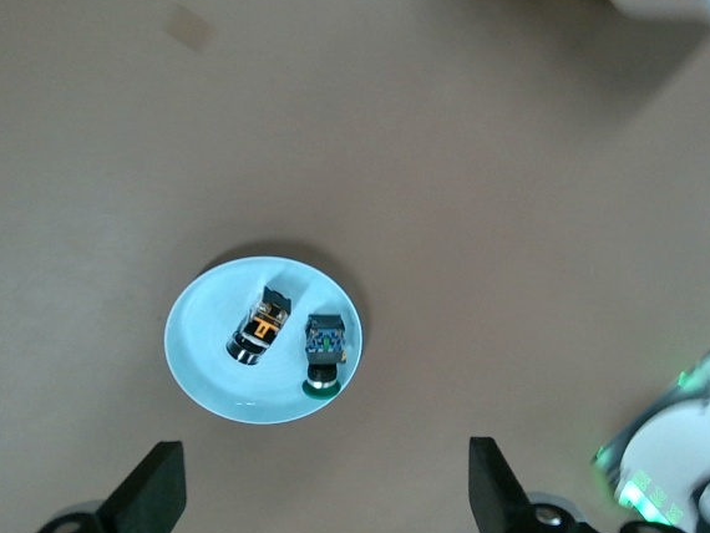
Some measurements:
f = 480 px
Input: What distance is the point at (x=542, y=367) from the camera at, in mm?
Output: About 537 mm.
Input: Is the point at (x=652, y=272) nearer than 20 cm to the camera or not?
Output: Nope
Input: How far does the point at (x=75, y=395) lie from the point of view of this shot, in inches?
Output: It's roughly 18.9 in from the lens.
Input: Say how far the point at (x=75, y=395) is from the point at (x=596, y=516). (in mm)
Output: Roughly 666 mm.
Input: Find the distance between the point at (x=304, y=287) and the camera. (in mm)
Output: 460 mm or so.
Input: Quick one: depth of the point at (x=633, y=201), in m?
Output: Around 0.470 m.
